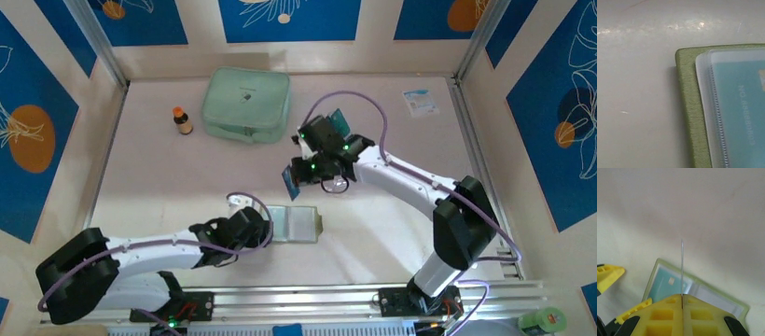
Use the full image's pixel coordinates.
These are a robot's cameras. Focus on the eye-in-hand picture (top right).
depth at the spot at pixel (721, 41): 0.13 metres.
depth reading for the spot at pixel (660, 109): 0.11 metres.
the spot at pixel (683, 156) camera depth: 0.11 metres.
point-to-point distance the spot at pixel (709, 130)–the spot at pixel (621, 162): 0.04 metres.
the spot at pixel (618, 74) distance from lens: 0.11 metres.
